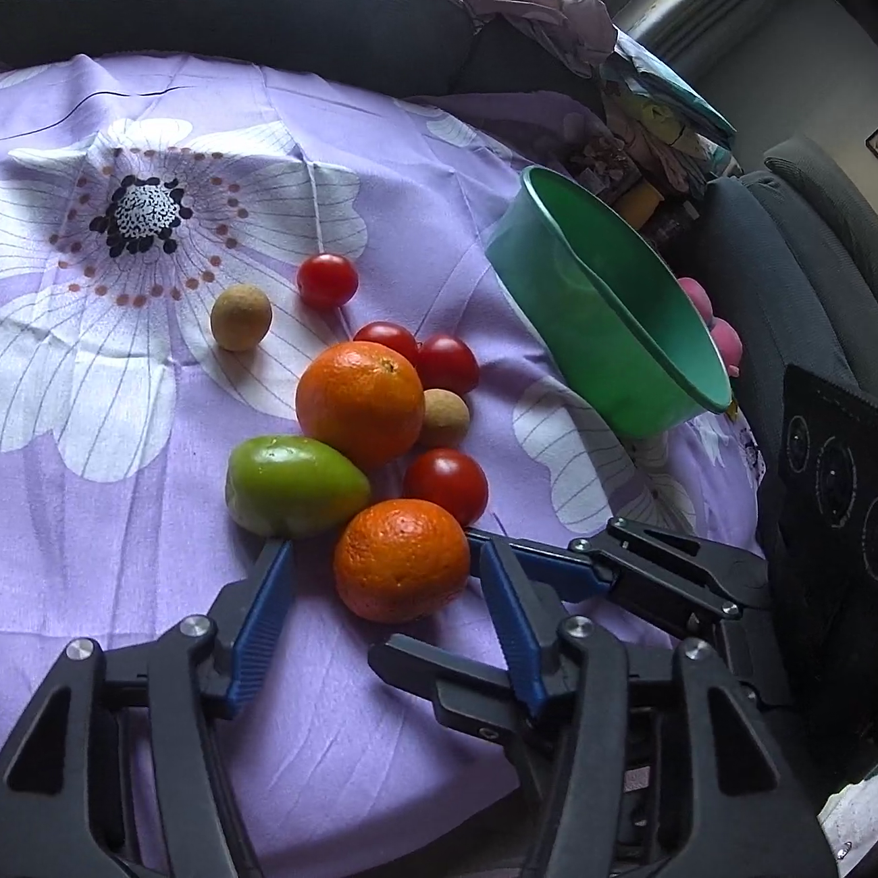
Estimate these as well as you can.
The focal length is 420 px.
(1) If the camera swivels sideways, in which direction, left or right, does the green bowl at (624, 333) get centred before it is lost?
Solution: right
(2) If the pink toy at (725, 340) and the small tan fruit at (242, 315) were packed into a tray keeping their left-to-right order from the photo, which end would the pink toy go in, left or right?
Solution: right
(3) To slide the pink toy toward the centre of the photo, which side of it should I push, right or left?
Solution: right
(4) Leaving out the nearer of the small tan fruit at (242, 315) and the pink toy to the camera, is the small tan fruit at (242, 315) the one left?
Solution: no
(5) Would the green bowl at (624, 333) get closer to the centre if the camera's view shifted right?
Solution: yes
(6) Compared with the orange at (402, 553), does the pink toy have more room between it and the photo's top edge?
Solution: no
